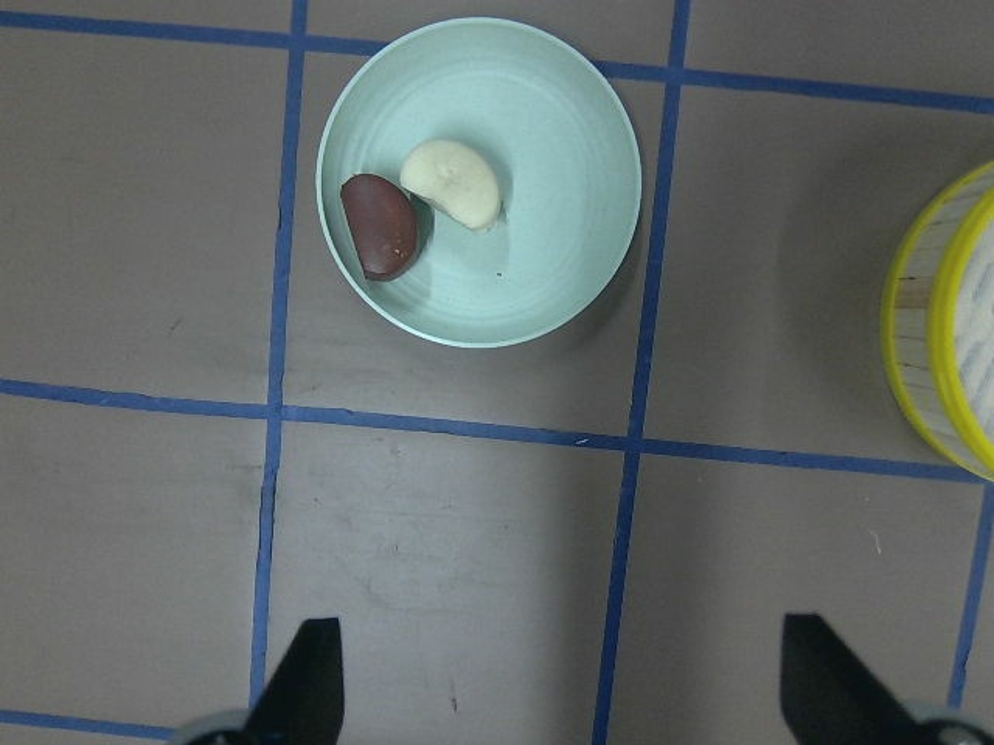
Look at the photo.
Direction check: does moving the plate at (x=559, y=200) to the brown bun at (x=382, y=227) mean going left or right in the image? left
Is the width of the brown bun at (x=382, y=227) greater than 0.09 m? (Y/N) N.
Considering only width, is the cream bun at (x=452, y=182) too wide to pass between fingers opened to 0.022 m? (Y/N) Y.
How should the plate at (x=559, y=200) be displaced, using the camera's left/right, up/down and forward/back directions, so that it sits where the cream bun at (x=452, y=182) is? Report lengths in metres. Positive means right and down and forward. [-0.067, -0.002, -0.038]
